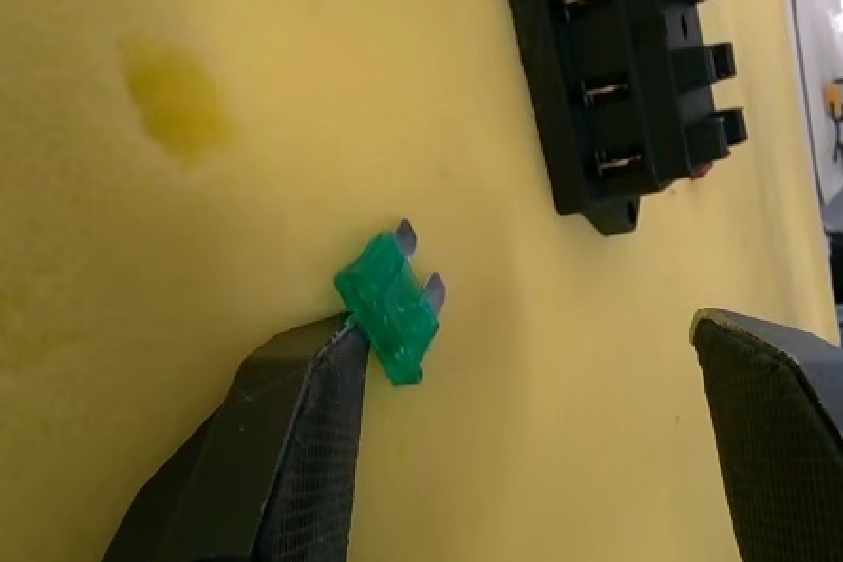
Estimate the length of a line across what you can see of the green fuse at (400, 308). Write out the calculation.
True span ≈ 1.6 cm
Endpoints: (366, 247), (426, 355)
Span in pixels = √((426 - 366)² + (355 - 247)²) = 124 px
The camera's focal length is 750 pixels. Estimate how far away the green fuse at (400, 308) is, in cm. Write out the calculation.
Distance = focal length × true span / span in pixels = 750 × 1.6 / 124 = 9.7 cm
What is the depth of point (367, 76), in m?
0.11
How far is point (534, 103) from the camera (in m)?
0.15
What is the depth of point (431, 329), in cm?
9.8
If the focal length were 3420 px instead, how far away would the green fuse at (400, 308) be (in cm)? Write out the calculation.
Distance = focal length × true span / span in pixels = 3420 × 1.6 / 124 = 44.1 cm
